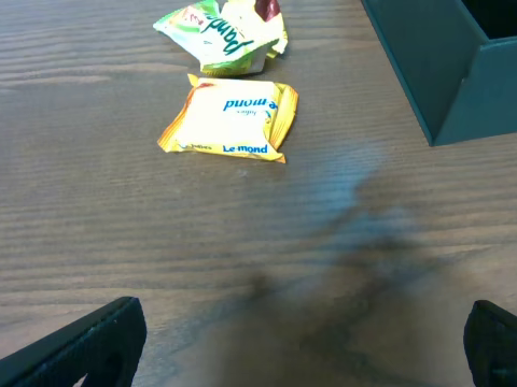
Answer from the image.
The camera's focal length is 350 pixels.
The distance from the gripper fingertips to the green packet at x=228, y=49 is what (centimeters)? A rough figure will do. The fingertips are 20 centimeters from the green packet at x=228, y=49.
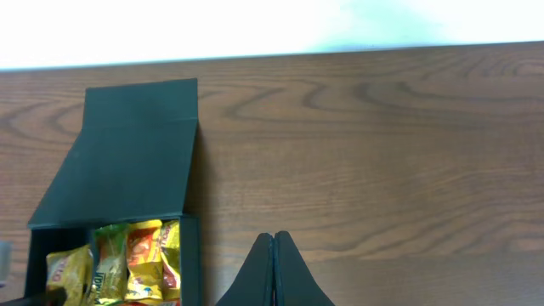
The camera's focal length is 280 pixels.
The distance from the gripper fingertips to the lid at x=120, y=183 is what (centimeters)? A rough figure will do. The fingertips are 36 centimeters from the lid at x=120, y=183.
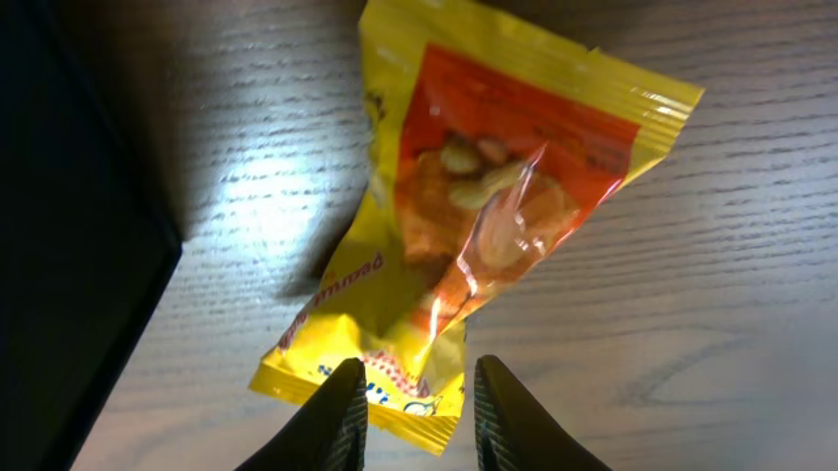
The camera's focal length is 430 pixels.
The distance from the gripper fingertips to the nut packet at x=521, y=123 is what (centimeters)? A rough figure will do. The fingertips are 6 centimeters from the nut packet at x=521, y=123.
